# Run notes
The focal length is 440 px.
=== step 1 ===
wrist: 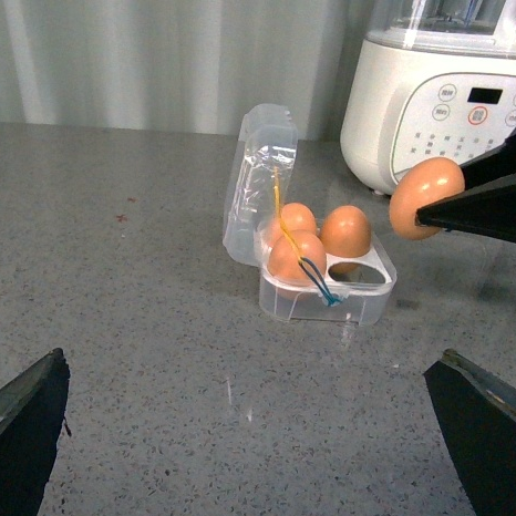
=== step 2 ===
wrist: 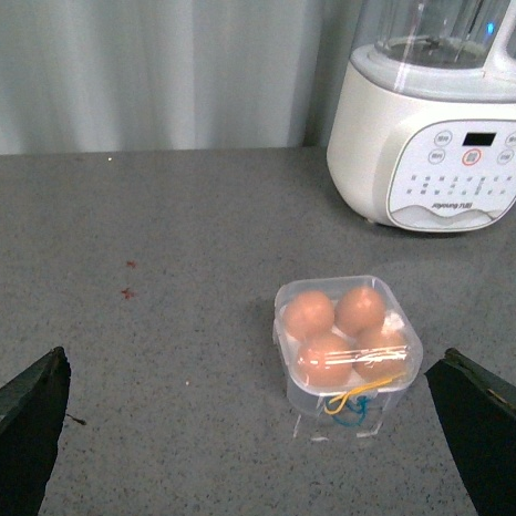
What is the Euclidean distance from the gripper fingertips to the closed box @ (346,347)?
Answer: around 244 mm
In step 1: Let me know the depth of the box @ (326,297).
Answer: around 306 mm
